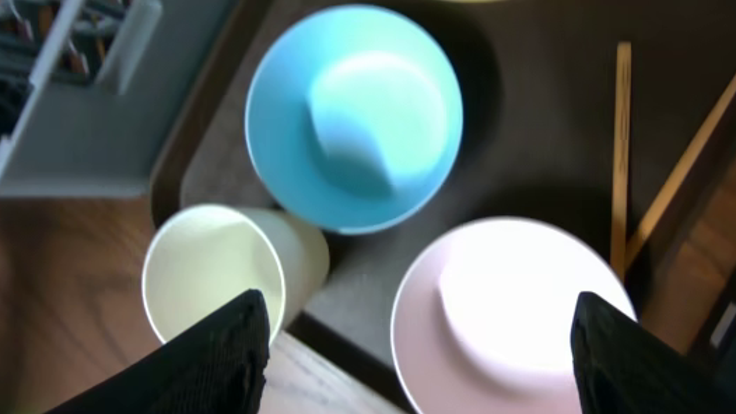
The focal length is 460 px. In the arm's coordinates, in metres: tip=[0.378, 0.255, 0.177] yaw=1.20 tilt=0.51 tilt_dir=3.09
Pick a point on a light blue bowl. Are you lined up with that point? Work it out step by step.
Light blue bowl: pixel (354, 98)
Where the gripper would land: (464, 246)
Offset right in the picture: about -0.069 m
Offset up in the picture: about 0.087 m
Picture right, in the arm's axes = (cos(yaw), sin(yaw)) = (cos(1.20), sin(1.20)) = (0.362, 0.932)
Picture up, in the arm's axes = (-sin(yaw), cos(yaw)) = (-0.932, 0.362)
Move = offset right * picture right + offset up * picture up = -0.069 * (0.362, 0.932) + 0.087 * (-0.932, 0.362) = (-0.106, -0.033) m
Target = tip + move = (0.378, 0.255) + (-0.106, -0.033) = (0.272, 0.222) m
Length of the move = sqrt((-0.106)^2 + (-0.033)^2) = 0.111 m
Lined up (within 0.02 m)? 0.111 >= 0.02, so no
